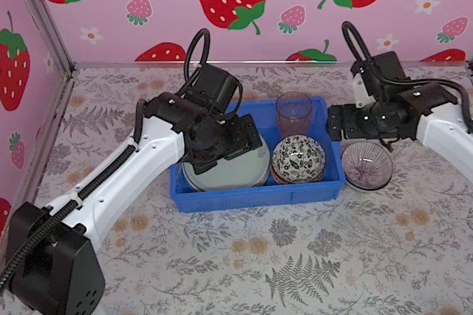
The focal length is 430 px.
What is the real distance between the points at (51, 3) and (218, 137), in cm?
69.0
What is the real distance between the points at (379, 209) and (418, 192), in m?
0.107
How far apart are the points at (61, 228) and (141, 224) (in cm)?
48.3
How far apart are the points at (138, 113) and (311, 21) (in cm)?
72.5
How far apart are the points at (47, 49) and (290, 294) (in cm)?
89.3
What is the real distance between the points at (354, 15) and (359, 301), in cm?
69.9
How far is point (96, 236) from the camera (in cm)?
46.7
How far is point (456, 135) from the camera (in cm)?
56.2
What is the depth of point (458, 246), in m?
0.905
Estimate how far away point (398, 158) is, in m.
1.046
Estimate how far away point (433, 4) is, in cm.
113.2
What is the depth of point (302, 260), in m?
0.890
